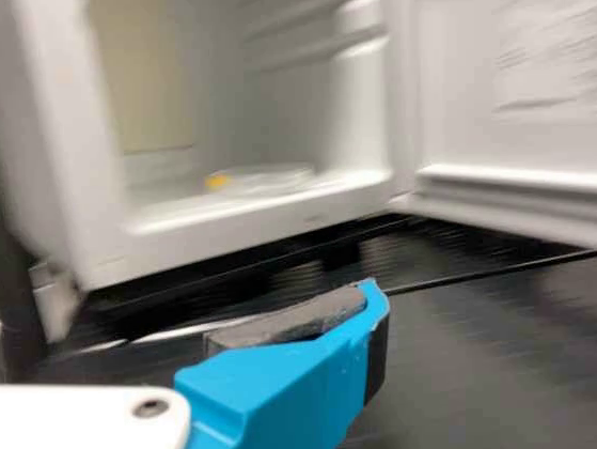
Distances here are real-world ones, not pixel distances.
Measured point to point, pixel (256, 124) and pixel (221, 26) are 136 mm apart.
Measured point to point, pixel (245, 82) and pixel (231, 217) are 355 mm apart.
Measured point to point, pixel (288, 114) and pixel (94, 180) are 345 mm apart.
